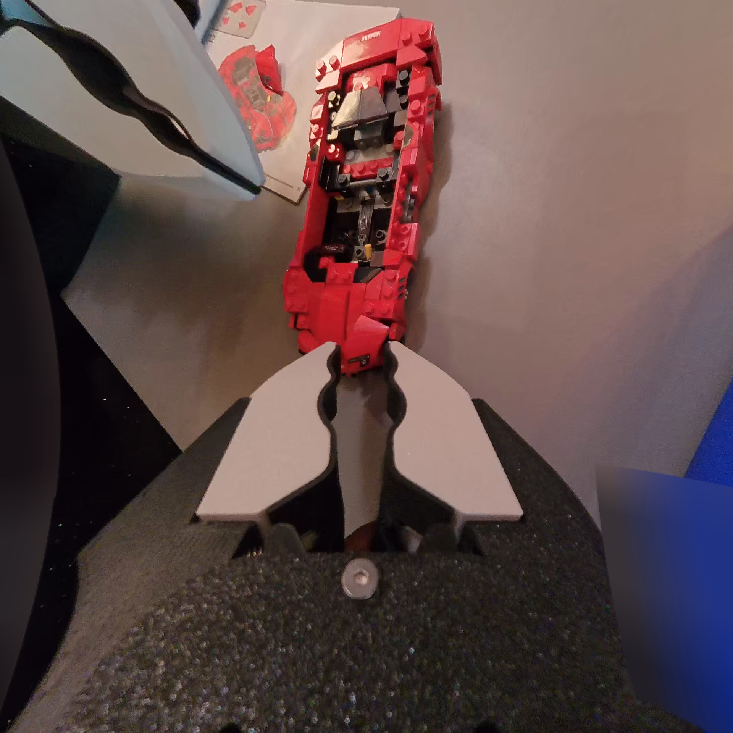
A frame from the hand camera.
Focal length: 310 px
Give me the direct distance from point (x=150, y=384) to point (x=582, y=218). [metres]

It comes to 0.301 metres.

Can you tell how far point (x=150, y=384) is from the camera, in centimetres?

24.7 centimetres or so.

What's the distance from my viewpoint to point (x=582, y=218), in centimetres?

It's about 13.5 centimetres away.

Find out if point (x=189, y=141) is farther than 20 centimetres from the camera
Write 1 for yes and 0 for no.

0

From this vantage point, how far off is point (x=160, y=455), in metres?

Its depth is about 0.235 metres.

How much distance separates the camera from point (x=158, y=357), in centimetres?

The depth is 24.6 centimetres.

